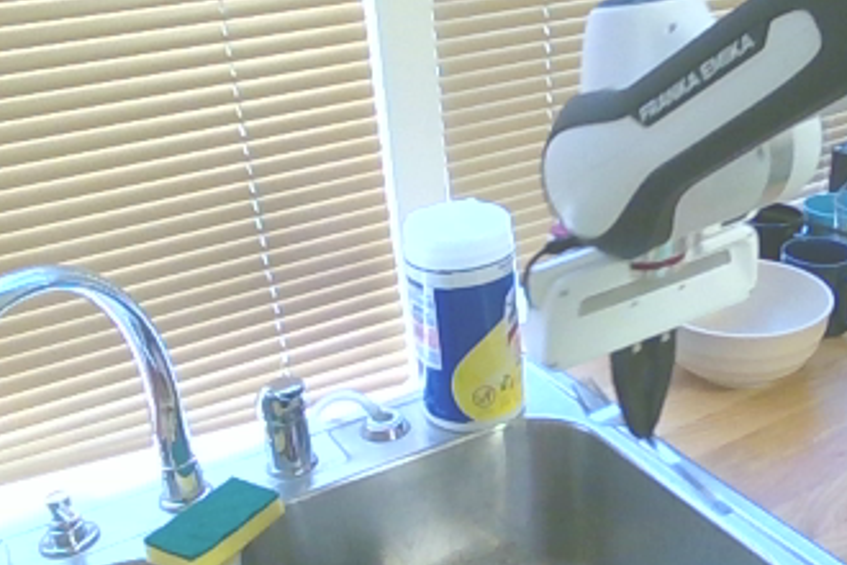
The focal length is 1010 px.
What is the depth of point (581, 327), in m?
0.736
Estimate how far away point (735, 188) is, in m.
0.594
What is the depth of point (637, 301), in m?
0.756
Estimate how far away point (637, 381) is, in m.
0.796
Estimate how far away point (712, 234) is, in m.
0.748
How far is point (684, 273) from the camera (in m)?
0.773
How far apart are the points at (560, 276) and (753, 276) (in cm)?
18.3
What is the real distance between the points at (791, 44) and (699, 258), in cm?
31.9
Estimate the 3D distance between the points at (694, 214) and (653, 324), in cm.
20.5
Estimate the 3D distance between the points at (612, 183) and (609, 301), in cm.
19.0
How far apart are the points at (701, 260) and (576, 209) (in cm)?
21.4
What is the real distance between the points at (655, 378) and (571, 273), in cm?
14.3
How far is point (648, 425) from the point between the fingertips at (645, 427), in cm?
1.6
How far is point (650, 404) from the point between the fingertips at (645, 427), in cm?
3.1
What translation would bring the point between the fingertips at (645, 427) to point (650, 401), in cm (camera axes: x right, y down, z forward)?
0.1, -2.4, -2.3
